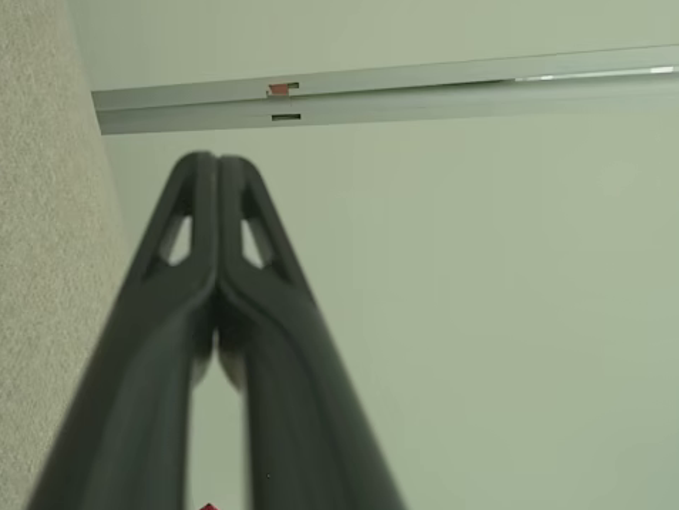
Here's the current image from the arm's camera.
Given the surface at (476, 187) and the surface at (571, 36), return the one closer to the camera. Answer: surface at (571, 36)
When you look at this picture and think about how far things are from the camera, which would you say is nearer, the surface at (627, 188) or the surface at (51, 66)? Answer: surface at (51, 66)
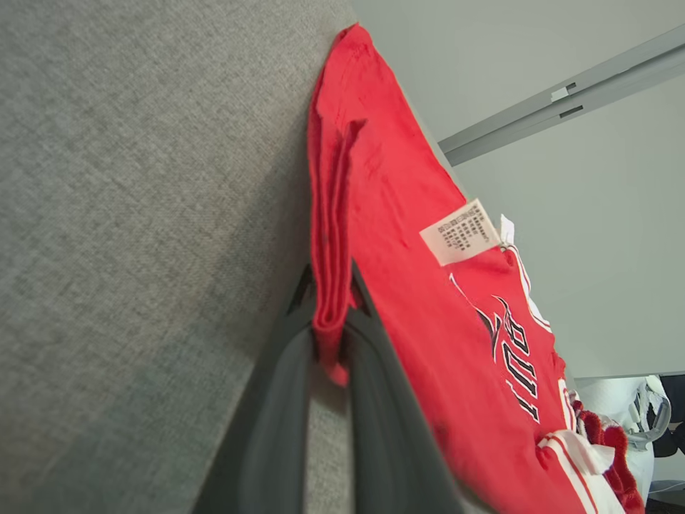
Given the surface at (7, 305) and the surface at (153, 283), return the one closer to the camera. Answer: surface at (7, 305)
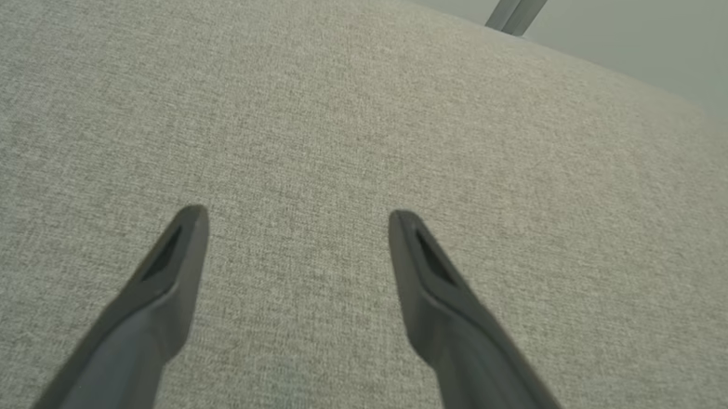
Given the surface at (626, 101) and the surface at (203, 97), return the one closer to the camera. Answer: surface at (203, 97)
